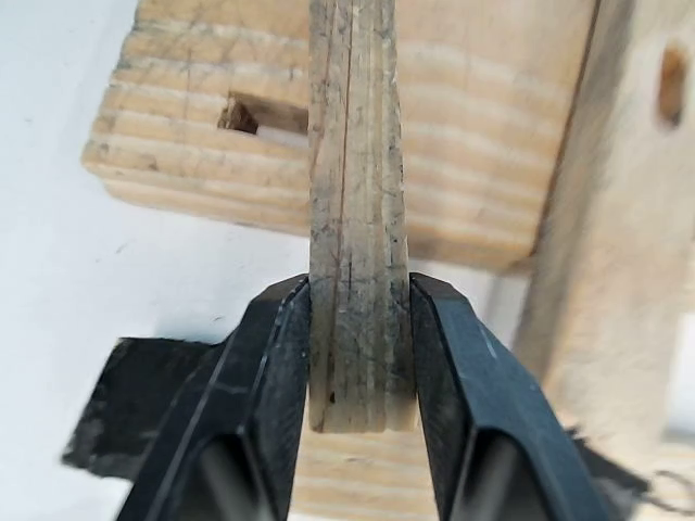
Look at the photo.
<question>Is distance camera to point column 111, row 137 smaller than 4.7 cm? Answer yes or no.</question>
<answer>no</answer>
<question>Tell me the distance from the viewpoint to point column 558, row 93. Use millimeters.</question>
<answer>That's 119 mm.</answer>
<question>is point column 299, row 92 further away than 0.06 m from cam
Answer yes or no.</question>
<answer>yes</answer>
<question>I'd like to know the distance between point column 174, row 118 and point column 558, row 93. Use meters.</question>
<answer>I get 0.136 m.</answer>
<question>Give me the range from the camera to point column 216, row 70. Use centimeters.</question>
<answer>That's 11.6 cm.</answer>
